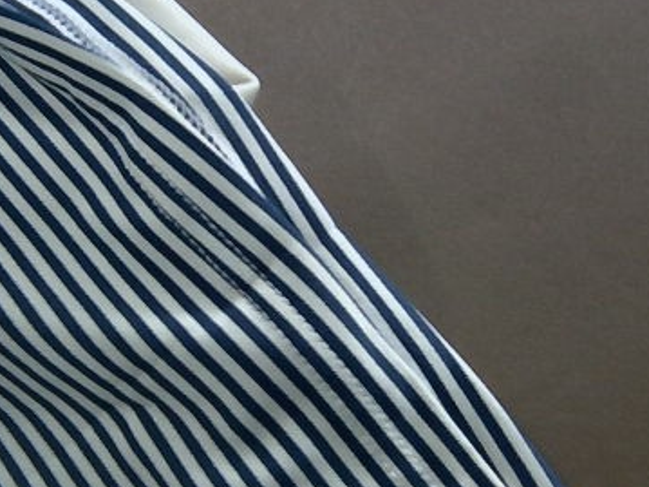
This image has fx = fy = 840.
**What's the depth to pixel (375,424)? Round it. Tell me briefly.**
By my estimate, pixel (375,424) is 20 centimetres from the camera.

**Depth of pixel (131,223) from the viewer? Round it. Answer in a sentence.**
The estimated depth of pixel (131,223) from the camera is 21 centimetres.

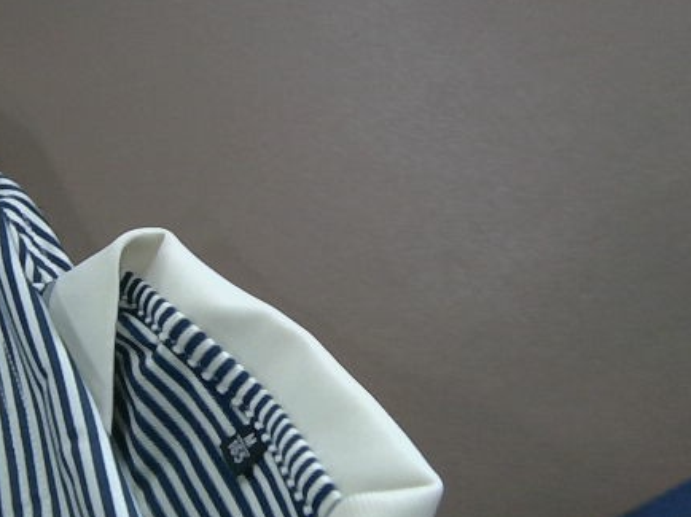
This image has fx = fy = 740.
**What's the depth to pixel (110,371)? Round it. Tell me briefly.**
By my estimate, pixel (110,371) is 20 centimetres from the camera.

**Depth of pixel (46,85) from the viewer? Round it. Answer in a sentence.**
The estimated depth of pixel (46,85) from the camera is 33 centimetres.

